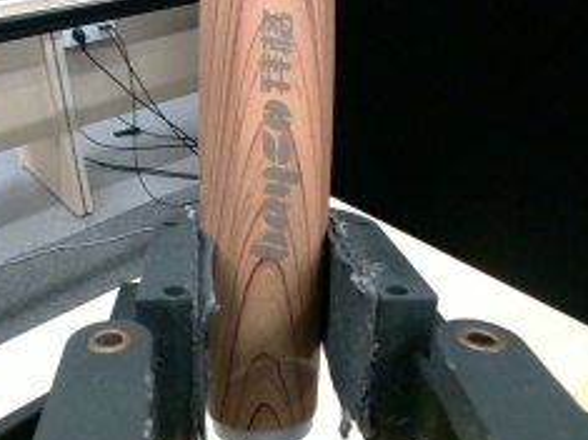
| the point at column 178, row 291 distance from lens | 0.080 m |
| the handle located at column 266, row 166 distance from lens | 0.093 m |
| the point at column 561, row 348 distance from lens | 0.546 m |
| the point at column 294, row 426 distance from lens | 0.106 m |
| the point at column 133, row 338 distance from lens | 0.070 m |
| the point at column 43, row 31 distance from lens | 0.982 m |
